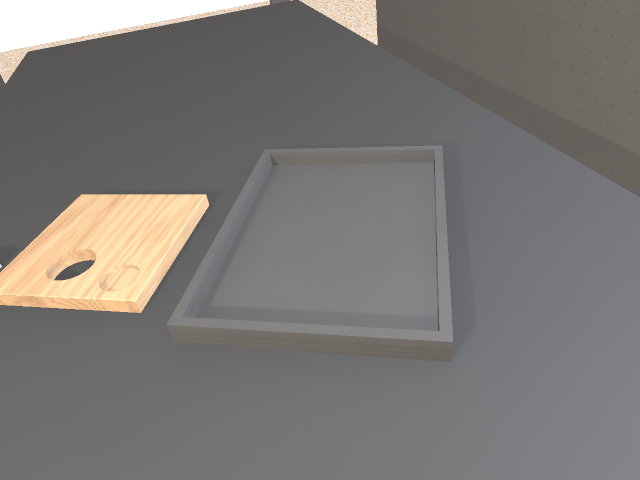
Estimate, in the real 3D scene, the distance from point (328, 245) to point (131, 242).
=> 0.131 m.
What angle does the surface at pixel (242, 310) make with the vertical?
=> 90°.
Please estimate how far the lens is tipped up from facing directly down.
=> 53°.
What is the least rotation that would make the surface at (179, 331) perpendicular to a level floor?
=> 0°.
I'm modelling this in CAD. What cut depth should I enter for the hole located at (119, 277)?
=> 0.003 m.
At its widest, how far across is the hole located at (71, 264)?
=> 0.031 m.
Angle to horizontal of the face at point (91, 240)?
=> 0°.
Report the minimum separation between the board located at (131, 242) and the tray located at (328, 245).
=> 0.030 m.
